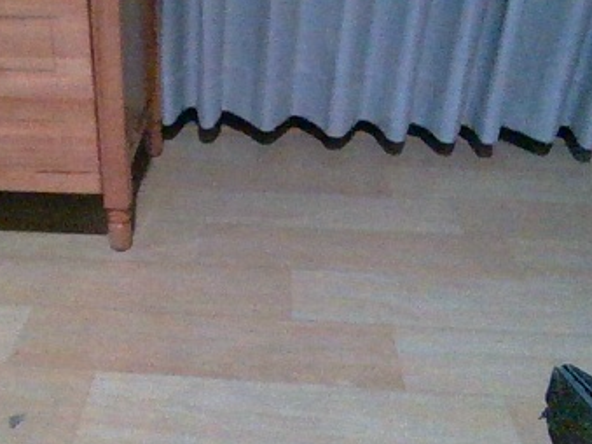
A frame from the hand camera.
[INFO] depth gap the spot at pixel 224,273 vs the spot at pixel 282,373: 0.18 m
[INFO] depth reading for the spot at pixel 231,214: 1.21 m
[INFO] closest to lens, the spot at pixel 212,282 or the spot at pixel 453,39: The spot at pixel 212,282
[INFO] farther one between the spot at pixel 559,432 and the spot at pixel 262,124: The spot at pixel 262,124
